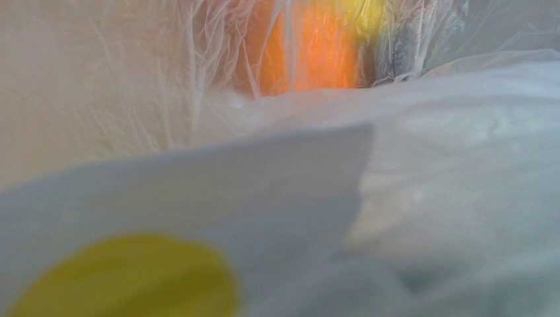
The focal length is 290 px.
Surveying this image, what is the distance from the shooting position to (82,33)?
6.37 inches

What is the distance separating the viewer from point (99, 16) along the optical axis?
0.166 meters

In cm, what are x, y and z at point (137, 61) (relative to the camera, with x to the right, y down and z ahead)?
(-9.1, -6.1, 17.5)

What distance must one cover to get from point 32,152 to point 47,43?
6.0 cm

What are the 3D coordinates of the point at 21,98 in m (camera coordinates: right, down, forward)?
(-0.137, -0.032, 0.146)

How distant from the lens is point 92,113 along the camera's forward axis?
0.162 meters

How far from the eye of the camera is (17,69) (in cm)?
14.7

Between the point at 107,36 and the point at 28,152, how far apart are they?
0.078 meters

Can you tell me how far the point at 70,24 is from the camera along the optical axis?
159 millimetres

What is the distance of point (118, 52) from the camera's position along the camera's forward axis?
0.171m

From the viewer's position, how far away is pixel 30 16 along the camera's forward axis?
0.150 meters

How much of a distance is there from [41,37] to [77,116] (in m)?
0.044

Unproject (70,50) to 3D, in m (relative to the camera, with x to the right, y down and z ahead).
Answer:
(-0.121, -0.062, 0.159)

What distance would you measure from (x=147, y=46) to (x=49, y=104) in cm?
6.3

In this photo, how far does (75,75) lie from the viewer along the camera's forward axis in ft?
0.522

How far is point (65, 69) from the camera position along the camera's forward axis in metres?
0.157

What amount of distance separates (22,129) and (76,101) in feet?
0.093
